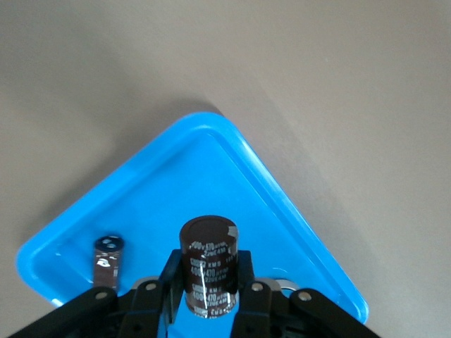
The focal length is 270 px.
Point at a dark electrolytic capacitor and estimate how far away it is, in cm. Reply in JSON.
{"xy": [208, 237], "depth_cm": 13.7}
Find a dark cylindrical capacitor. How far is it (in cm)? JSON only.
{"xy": [108, 246], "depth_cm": 27.7}
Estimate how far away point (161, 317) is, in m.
0.10
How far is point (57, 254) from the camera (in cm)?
28.8
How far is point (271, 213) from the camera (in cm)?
29.9
